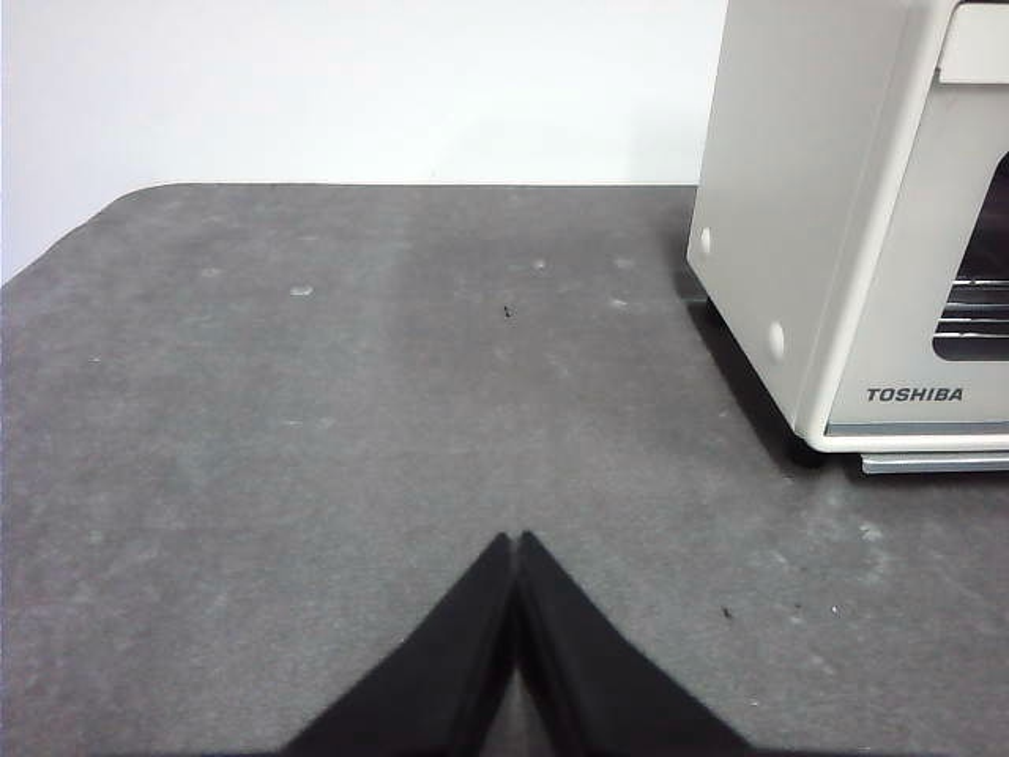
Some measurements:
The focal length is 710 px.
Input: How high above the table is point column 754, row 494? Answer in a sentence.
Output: It's 0 inches up.
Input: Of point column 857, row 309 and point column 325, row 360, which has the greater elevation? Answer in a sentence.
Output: Point column 857, row 309 is higher.
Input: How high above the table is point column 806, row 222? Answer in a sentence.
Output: It's 4 inches up.
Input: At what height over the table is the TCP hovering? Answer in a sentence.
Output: The drop is 5 inches.
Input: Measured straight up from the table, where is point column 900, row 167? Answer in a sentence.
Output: It's 6 inches up.
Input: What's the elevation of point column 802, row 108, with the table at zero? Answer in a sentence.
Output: It's 6 inches up.
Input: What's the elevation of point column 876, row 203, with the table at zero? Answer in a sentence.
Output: Its height is 5 inches.
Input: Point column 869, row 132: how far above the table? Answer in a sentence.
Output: Its height is 6 inches.
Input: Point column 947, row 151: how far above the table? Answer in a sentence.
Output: Its height is 6 inches.
